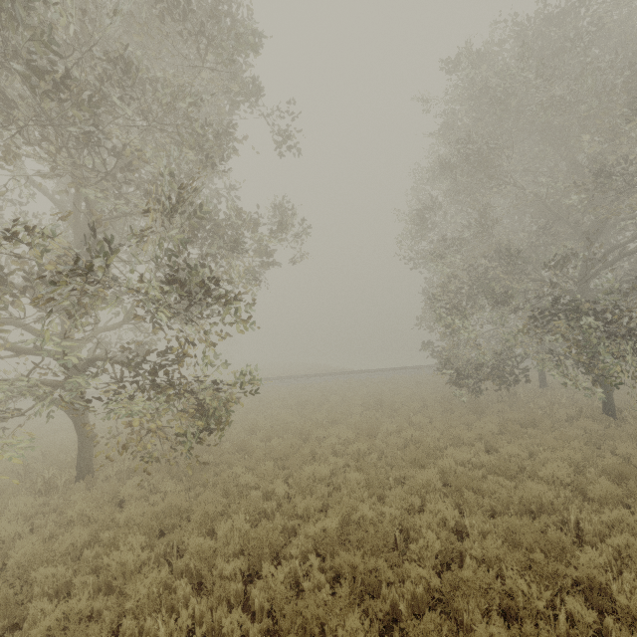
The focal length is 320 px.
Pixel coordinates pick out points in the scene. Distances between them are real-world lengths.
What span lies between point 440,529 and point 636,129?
13293mm

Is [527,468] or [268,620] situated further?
[527,468]

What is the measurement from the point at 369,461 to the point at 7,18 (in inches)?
435

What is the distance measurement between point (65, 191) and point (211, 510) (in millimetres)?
7342

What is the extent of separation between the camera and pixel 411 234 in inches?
659

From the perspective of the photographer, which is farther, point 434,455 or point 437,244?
point 437,244

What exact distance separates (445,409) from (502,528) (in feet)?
31.9

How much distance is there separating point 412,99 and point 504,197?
6.19 metres

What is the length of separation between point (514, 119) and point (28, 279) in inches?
652

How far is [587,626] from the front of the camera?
4148 millimetres

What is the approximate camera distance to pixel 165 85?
6047 millimetres

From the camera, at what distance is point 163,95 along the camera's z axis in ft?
21.1

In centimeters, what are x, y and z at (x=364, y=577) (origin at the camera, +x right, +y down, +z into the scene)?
(72, 405, 498)

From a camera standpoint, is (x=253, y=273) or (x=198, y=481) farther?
(x=253, y=273)

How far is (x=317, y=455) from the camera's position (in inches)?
393

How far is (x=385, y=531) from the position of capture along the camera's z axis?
6.09 m

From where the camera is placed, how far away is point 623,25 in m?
11.4

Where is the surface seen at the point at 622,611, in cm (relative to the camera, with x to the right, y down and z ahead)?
(383, 369, 401)

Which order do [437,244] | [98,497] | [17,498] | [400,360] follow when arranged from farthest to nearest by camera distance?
[400,360]
[437,244]
[17,498]
[98,497]

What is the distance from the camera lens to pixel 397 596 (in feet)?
14.1

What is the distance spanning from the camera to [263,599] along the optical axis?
4562 millimetres

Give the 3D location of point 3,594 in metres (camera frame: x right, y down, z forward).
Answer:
(-4.67, 4.10, 4.72)

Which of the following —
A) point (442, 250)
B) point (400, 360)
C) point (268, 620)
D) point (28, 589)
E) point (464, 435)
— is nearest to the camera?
point (268, 620)
